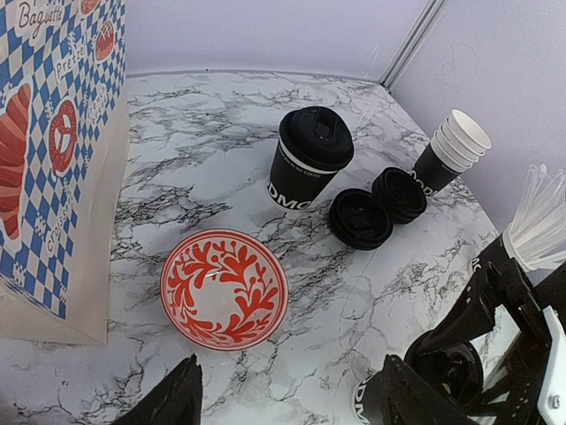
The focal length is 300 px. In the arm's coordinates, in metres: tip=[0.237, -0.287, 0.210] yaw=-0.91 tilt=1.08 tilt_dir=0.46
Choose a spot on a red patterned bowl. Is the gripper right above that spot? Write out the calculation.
Red patterned bowl: at (225, 291)
Where the gripper would land: (219, 390)
Offset right in the image ≈ -0.004 m
Offset up in the image ≈ 0.099 m
Image right, in the arm's axes = (cos(yaw), sin(yaw)) = (cos(-0.91), sin(-0.91)) = (0.614, -0.790)
Image up, in the arm's axes = (-sin(yaw), cos(yaw)) = (0.790, 0.614)
Move = offset right × image right + offset up × image up = -0.004 × (0.614, -0.790) + 0.099 × (0.790, 0.614) = (0.076, 0.064) m
New position = tip + move = (0.237, -0.287) + (0.076, 0.064) = (0.313, -0.223) m
Length of the move = √(0.076² + 0.064²) = 0.099 m
Lined up (within 0.02 m)? 0.099 ≥ 0.02, so no
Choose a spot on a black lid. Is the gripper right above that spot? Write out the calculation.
Black lid: at (313, 132)
Where the gripper would land: (219, 390)
Offset right in the image ≈ 0.056 m
Offset up in the image ≈ 0.243 m
Image right, in the arm's axes = (cos(yaw), sin(yaw)) = (cos(-0.91), sin(-0.91)) = (0.614, -0.790)
Image up, in the arm's axes = (-sin(yaw), cos(yaw)) = (0.790, 0.614)
Move = offset right × image right + offset up × image up = 0.056 × (0.614, -0.790) + 0.243 × (0.790, 0.614) = (0.226, 0.105) m
New position = tip + move = (0.237, -0.287) + (0.226, 0.105) = (0.463, -0.182) m
Length of the move = √(0.226² + 0.105²) = 0.249 m
Lined up (within 0.02 m)? 0.249 ≥ 0.02, so no
